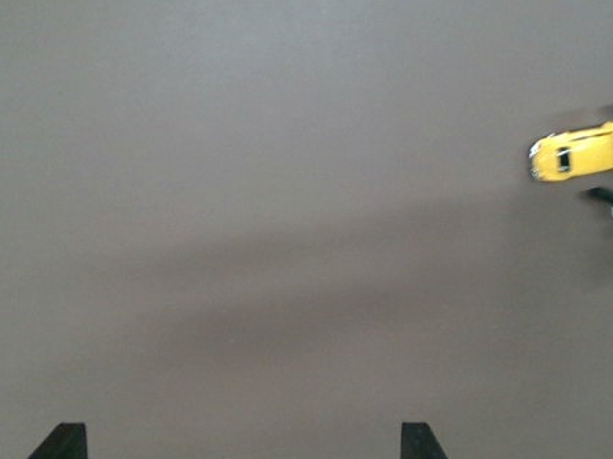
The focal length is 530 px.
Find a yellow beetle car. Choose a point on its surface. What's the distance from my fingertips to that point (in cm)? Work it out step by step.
Where the fingertips would meet: pixel (245, 431), depth ≈ 16.4 cm
Yellow beetle car: pixel (606, 147), depth ≈ 51.7 cm
Forward = object depth - fingertip depth = 51.7 - 16.4 = 35.3 cm
Right of the fingertips ≈ 33.1 cm
Down from the fingertips ≈ -14.3 cm
Distance = √(forward² + right² + down²) = √(35.3² + 33.1² + (-14.3)²) = 50.5 cm
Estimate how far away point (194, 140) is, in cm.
54.2
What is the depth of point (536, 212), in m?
0.560
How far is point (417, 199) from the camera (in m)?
0.556
